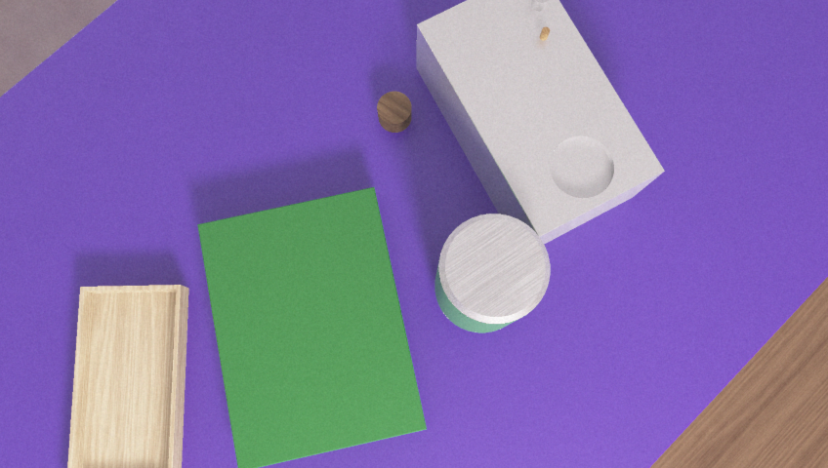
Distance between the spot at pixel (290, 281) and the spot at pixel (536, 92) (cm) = 23.4
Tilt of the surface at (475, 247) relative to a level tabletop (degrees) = 0
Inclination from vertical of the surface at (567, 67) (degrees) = 90
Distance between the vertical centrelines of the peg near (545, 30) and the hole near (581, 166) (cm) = 10.4
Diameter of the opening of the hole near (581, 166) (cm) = 4.7
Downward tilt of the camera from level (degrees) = 79
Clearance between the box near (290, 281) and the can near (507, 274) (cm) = 2.9
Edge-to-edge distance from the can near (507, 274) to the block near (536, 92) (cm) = 0.6
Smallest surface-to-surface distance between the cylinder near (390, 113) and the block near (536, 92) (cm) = 2.2
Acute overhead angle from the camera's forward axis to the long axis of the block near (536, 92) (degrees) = 28
